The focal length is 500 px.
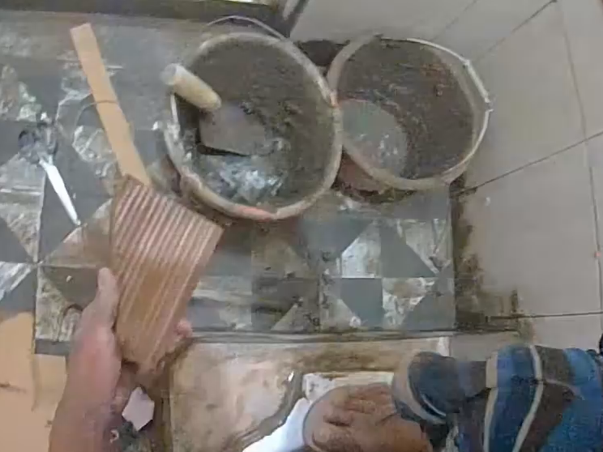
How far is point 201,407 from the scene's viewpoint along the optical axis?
59.9 centimetres

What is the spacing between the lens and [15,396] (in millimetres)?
709

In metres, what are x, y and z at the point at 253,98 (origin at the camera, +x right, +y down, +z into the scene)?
(-0.086, -0.225, 0.865)

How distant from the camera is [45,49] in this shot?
846mm

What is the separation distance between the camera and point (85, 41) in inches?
34.23

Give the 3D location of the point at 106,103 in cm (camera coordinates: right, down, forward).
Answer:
(-36.4, -22.1, 85.3)

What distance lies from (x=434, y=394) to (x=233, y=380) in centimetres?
32.5

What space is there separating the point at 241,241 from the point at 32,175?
0.404 meters

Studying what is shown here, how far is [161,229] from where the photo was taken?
17.32 inches

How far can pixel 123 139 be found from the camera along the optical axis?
2.802ft

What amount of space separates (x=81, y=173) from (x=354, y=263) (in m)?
0.533

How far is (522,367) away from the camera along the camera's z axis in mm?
279

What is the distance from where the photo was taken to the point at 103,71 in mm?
871

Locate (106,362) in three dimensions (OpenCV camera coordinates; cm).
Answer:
(-17.0, 12.0, 40.0)

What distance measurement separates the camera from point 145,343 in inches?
17.42
